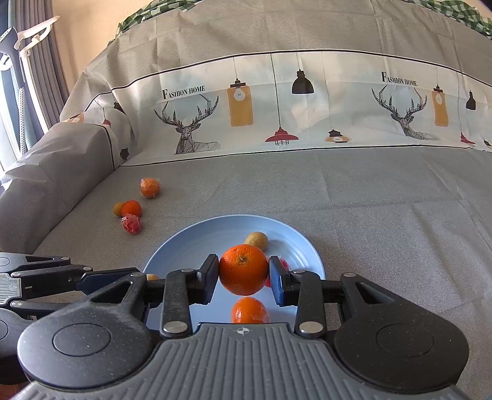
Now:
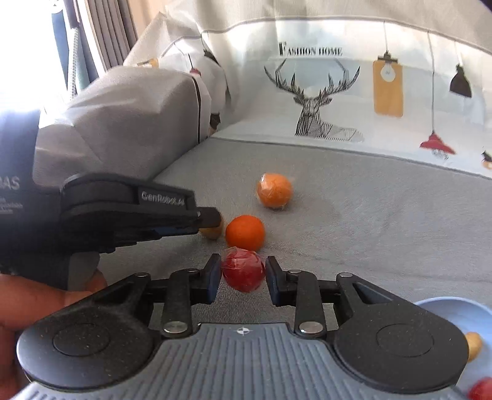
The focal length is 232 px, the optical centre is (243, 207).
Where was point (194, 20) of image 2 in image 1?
[106, 80]
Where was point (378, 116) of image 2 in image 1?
[233, 127]
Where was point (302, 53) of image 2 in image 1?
[178, 94]
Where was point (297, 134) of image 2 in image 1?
[176, 153]
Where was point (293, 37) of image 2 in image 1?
[171, 84]
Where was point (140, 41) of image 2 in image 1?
[70, 98]
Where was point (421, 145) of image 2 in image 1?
[267, 140]
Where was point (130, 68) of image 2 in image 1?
[64, 124]
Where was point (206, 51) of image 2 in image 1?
[115, 103]
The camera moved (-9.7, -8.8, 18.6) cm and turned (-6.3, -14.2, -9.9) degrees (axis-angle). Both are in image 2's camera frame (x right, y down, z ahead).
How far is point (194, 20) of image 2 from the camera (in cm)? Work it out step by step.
Match in image 1: (106, 80)
Lens distortion: too large to triangulate
Depth by eye ≈ 39.9 cm
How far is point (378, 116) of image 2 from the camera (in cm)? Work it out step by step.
Match in image 1: (233, 127)
Lens distortion: too large to triangulate
Depth by eye ≈ 36.1 cm
